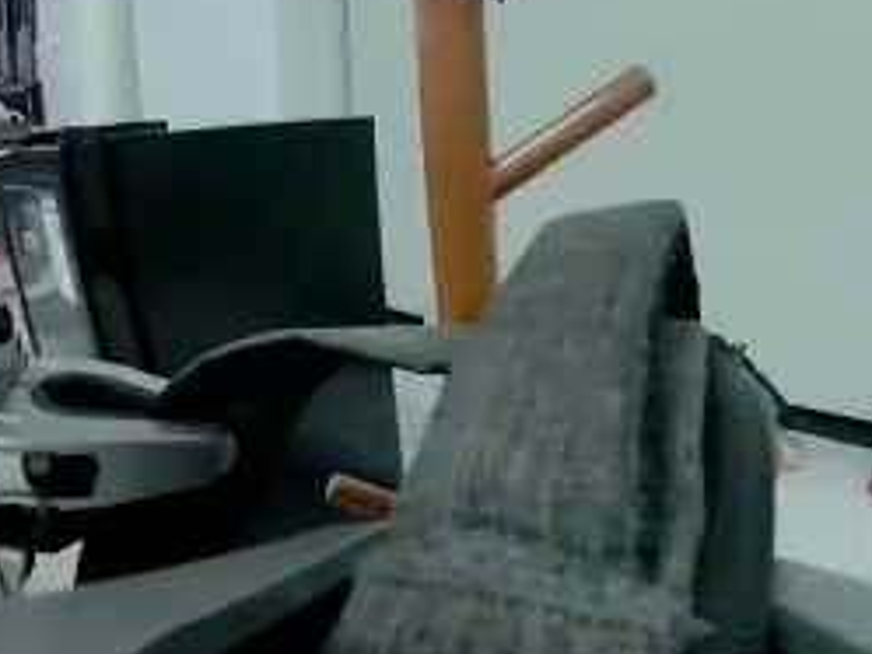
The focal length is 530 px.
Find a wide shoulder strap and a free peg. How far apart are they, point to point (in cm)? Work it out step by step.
Wide shoulder strap: pixel (562, 442), depth ≈ 7.6 cm
Free peg: pixel (576, 134), depth ≈ 24.1 cm
Difference across the image ≈ 9.2 cm
Depth difference = 24.1 - 7.6 = 16.5 cm
Distance = √(difference across the image² + depth difference²) = √(9.2² + 16.5²) = 18.9 cm
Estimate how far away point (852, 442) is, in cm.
95.5
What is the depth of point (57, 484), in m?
0.15
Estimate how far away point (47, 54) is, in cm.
208.4
